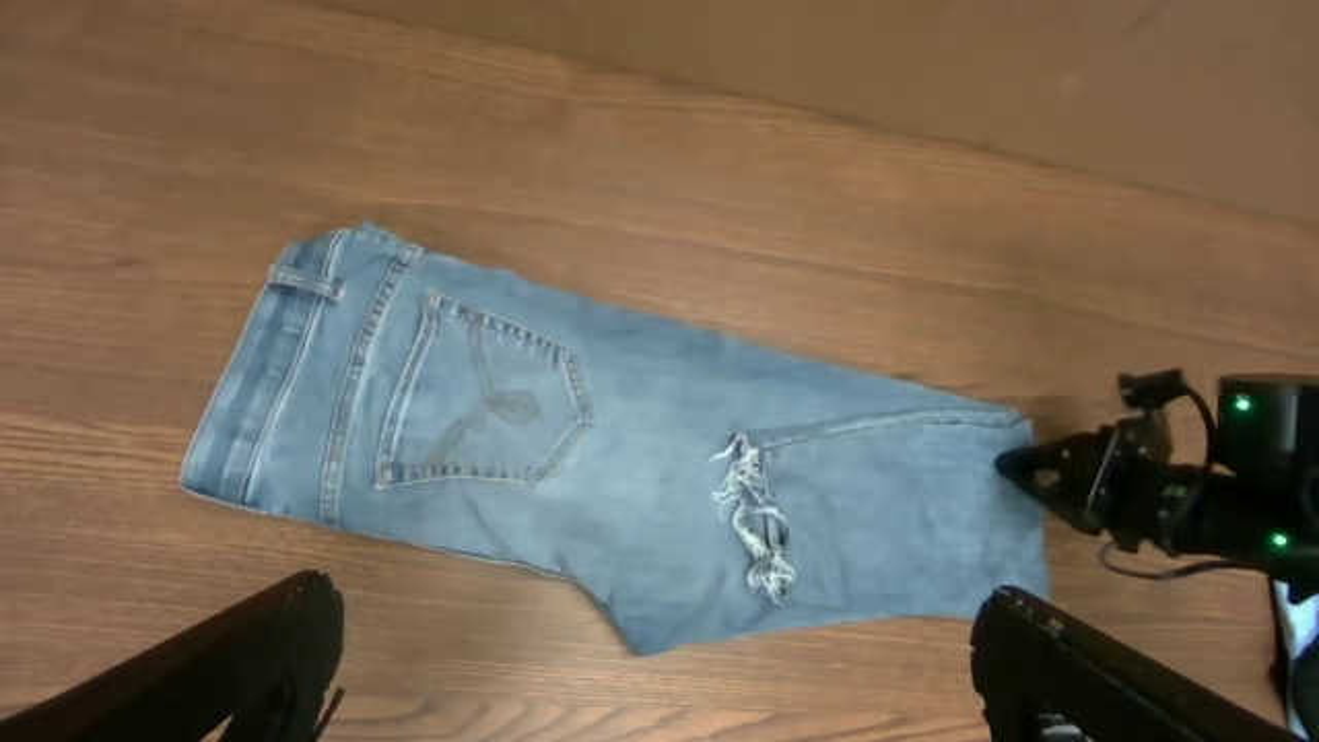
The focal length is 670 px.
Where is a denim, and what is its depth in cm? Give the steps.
Position in the image: (468, 413)
Edge pixels: (230, 360), (1045, 594)
Size in pixels = sqrt((1045 - 230)^2 + (594 - 360)^2) = 848 px
True size ≈ 68.3 cm
Depth = focal length * true size / size in pixels = 670 * 68.3 / 848 = 54.0 cm
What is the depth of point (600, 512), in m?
0.510
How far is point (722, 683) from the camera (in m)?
0.501
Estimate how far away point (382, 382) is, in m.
0.501
